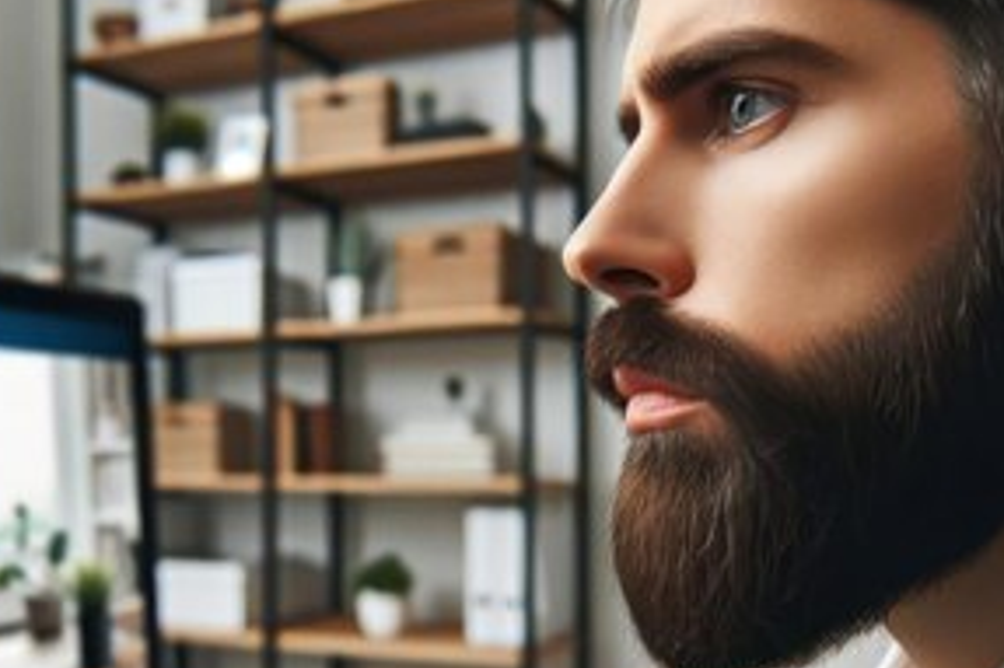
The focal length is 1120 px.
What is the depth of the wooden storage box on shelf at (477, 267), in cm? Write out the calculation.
Edge pixels: (392, 269), (557, 265)
True span ≈ 40.2 cm
Apparent span = √((557 − 392)² + (269 − 265)²) = 165 px
Depth = focal length × true span / apparent span = 1120 × 40.2 / 165 = 272.9 cm
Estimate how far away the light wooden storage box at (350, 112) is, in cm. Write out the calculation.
Edge pixels: (290, 117), (397, 117)
True span ≈ 27.1 cm
Apparent span = 397 − 290 = 107 px
Depth = focal length × true span / apparent span = 1120 × 27.1 / 107 = 283.7 cm
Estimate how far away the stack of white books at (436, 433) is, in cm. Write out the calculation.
Edge pixels: (379, 441), (498, 441)
True span ≈ 29.9 cm
Apparent span = 498 − 379 = 119 px
Depth = focal length × true span / apparent span = 1120 × 29.9 / 119 = 281.4 cm
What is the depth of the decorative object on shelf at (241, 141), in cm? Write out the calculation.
Edge pixels: (241, 112), (241, 178)
True span ≈ 17.7 cm
Apparent span = 178 − 112 = 66 px
Depth = focal length × true span / apparent span = 1120 × 17.7 / 66 = 300.4 cm
